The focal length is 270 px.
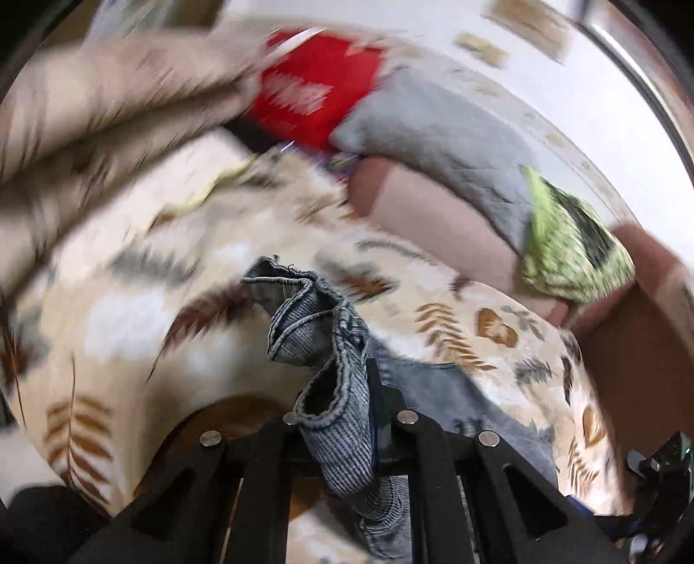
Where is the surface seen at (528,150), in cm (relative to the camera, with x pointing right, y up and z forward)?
(55.8, 44.8, 57.3)

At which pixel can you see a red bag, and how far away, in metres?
[317, 100], 0.495 metres

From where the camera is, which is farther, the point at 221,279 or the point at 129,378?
the point at 221,279

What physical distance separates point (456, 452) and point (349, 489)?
0.115 ft

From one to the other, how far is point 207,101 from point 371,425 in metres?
0.565

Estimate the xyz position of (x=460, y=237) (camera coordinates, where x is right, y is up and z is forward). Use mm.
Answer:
(293, 153, 624)

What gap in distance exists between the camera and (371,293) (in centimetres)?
39.3

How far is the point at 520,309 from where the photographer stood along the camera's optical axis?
23.85 inches

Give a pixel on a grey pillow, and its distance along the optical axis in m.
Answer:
(443,135), 0.530 m

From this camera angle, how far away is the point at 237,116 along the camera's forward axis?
496 millimetres

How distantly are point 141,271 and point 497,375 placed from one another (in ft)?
1.688

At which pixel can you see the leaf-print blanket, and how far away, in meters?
[130, 313], 0.197 meters

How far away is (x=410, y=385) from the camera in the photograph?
0.272 m

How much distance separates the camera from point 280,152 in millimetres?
607

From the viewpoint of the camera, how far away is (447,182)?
58.9 centimetres

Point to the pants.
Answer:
[343,391]

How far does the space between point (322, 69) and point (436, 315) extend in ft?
1.884

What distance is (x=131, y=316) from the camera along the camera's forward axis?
0.640 feet

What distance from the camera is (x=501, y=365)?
1.254 feet

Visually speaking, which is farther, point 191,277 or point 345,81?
point 345,81

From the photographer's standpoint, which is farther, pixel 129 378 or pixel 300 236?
pixel 300 236
